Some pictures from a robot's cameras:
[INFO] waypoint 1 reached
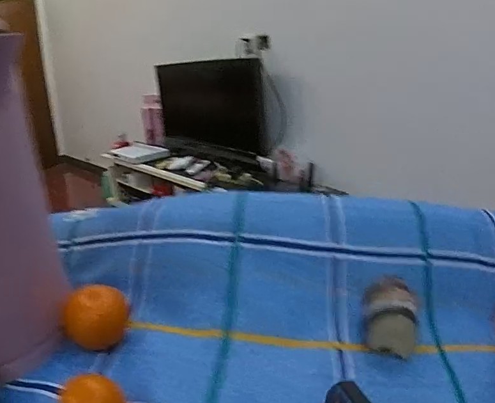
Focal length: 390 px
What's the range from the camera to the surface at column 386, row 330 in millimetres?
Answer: 234 mm
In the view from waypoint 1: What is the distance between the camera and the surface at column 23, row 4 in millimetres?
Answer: 3456 mm
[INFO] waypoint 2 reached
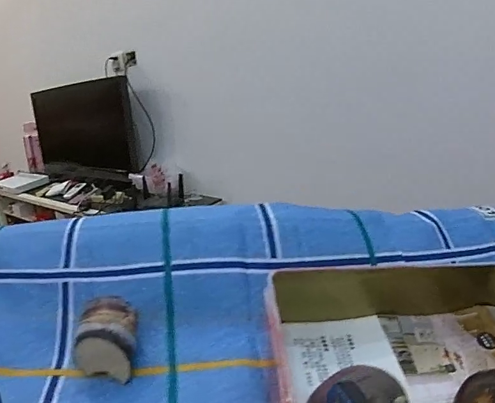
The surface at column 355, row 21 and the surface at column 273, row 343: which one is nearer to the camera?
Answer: The surface at column 273, row 343
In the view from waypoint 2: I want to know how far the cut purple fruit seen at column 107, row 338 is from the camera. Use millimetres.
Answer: 205 mm
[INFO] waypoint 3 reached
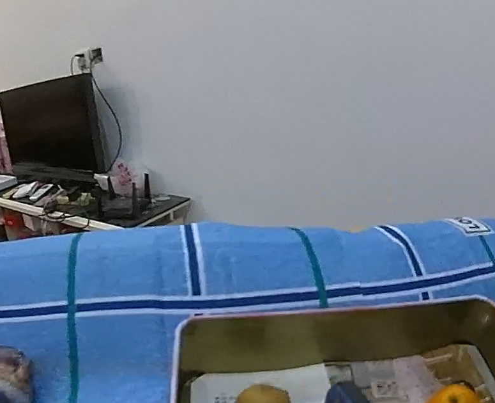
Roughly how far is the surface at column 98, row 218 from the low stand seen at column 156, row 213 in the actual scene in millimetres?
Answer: 207 mm
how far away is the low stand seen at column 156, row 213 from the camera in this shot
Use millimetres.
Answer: 1392 mm
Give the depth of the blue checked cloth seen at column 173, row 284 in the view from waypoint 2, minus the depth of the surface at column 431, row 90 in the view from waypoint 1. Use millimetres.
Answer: -970 mm
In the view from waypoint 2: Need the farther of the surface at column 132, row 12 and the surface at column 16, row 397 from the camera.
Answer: The surface at column 132, row 12
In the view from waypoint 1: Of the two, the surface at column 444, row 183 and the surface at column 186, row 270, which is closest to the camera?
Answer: The surface at column 186, row 270
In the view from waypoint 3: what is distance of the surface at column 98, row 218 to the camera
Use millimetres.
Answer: 1321 mm
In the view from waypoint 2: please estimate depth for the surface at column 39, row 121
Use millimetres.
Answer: 1936 mm
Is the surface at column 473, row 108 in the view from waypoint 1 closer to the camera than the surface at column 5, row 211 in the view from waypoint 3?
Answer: Yes
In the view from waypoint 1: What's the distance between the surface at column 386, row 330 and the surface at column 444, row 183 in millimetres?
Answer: 1236 mm
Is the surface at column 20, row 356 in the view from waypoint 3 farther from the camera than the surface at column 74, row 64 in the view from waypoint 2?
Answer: No
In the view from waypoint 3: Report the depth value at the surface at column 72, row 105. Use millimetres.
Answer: 1540 mm
